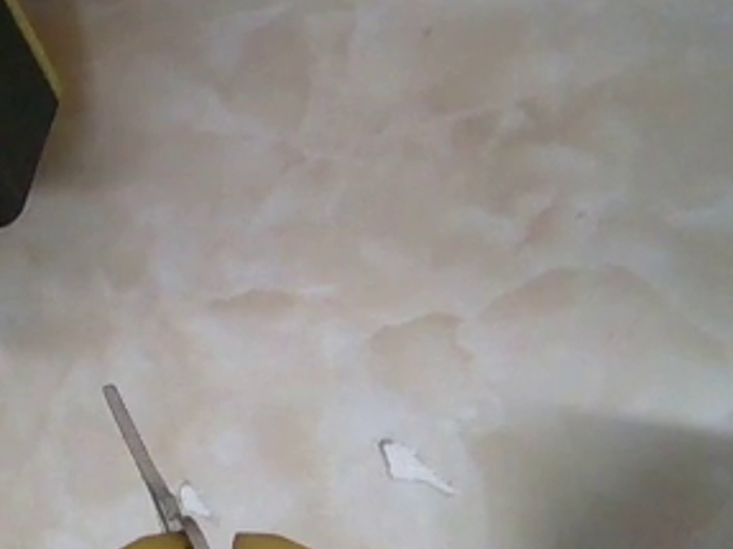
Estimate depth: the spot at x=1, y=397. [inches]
Its depth is about 9.9in.
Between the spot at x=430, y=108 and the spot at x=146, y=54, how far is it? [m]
Close to 0.076m.
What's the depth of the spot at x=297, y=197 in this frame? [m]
Somewhere near 0.218m.
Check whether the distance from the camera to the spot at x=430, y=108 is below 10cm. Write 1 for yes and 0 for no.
0
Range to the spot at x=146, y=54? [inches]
It's roughly 9.4in from the lens.
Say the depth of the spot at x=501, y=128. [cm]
Roughly 20.0cm.
